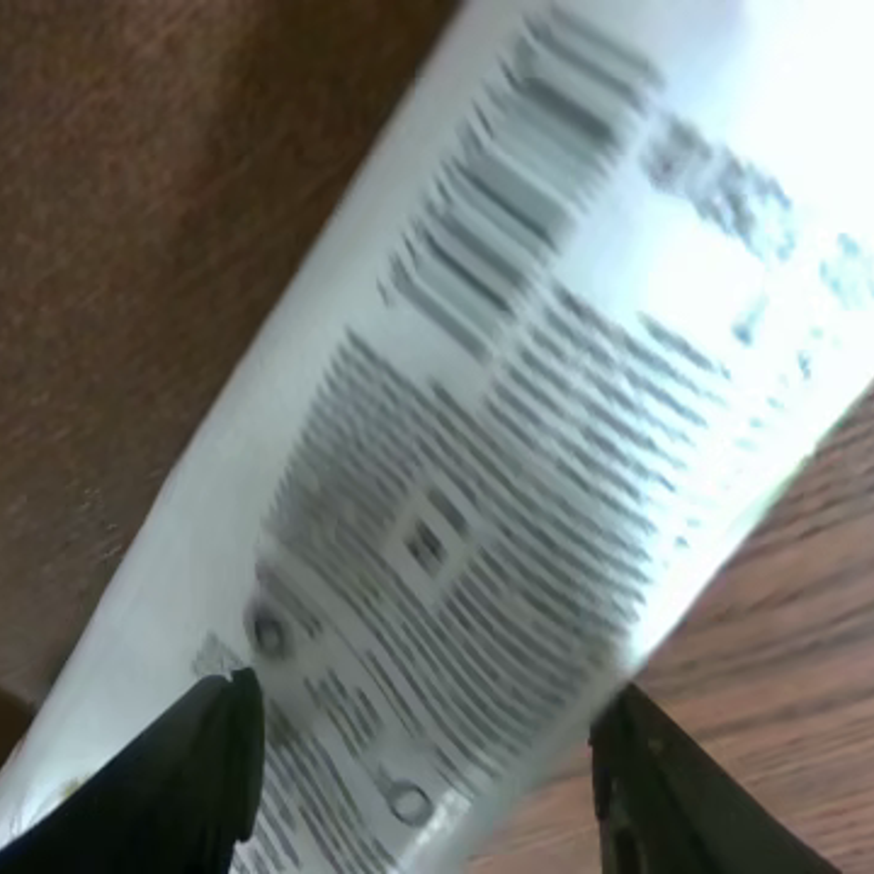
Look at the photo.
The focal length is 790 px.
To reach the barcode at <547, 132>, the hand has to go right.
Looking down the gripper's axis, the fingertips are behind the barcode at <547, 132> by 0.6 in.
